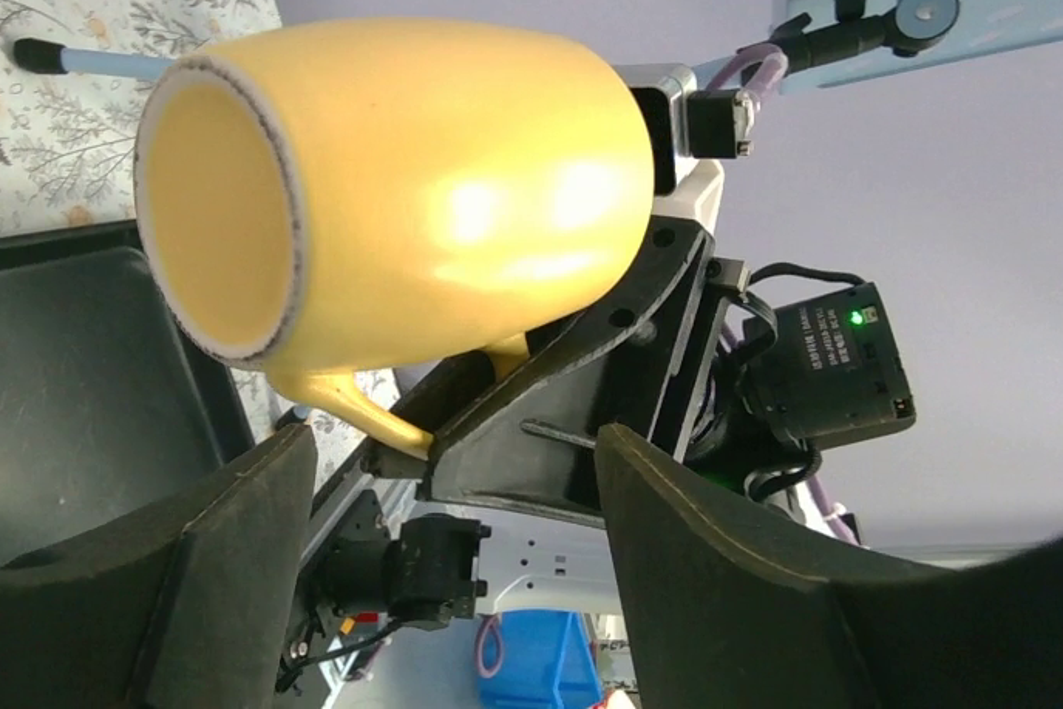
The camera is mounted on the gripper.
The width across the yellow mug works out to 0.10m.
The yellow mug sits 0.11m from the camera.
